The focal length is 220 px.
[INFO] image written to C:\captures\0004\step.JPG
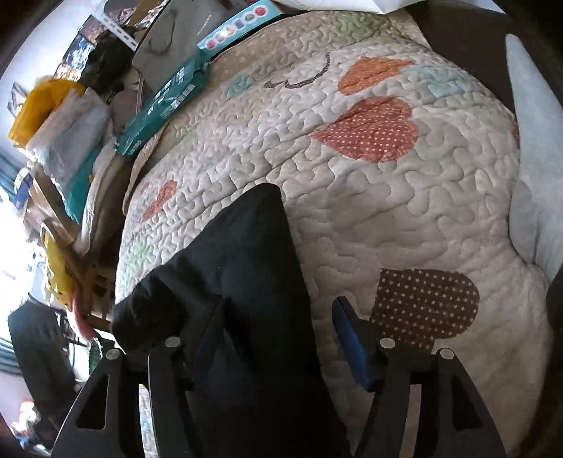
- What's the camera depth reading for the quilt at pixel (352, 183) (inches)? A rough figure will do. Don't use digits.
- Six inches.
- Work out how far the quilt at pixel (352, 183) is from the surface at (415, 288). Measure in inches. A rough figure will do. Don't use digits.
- Four inches.
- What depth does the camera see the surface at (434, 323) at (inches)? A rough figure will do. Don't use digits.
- Four inches.
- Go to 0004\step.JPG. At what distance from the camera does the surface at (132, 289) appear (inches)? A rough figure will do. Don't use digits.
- Eleven inches.
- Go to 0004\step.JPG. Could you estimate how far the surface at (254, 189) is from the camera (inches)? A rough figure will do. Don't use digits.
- Seven inches.
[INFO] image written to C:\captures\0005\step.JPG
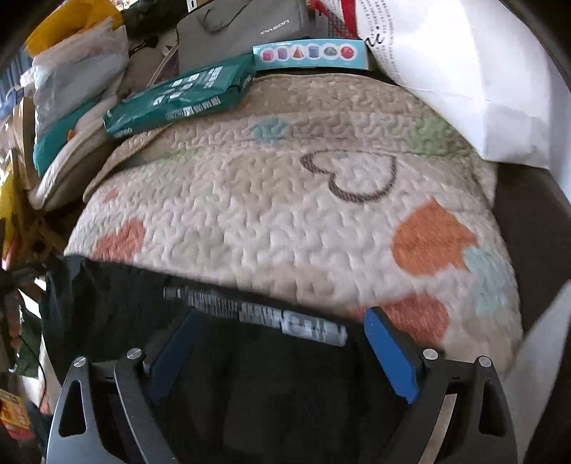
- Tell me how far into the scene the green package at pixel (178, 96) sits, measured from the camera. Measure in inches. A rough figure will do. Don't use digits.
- Ten inches.
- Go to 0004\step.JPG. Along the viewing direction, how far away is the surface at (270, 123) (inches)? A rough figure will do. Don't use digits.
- Nine inches.
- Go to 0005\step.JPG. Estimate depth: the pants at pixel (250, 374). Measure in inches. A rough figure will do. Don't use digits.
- Five inches.
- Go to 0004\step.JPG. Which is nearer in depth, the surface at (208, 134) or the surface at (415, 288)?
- The surface at (415, 288).
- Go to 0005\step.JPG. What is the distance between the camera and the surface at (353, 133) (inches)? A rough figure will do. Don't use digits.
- Eleven inches.
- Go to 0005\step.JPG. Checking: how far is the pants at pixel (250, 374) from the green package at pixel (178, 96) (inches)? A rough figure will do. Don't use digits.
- Fifteen inches.
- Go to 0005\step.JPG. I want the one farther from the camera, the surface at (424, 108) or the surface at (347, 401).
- The surface at (424, 108).
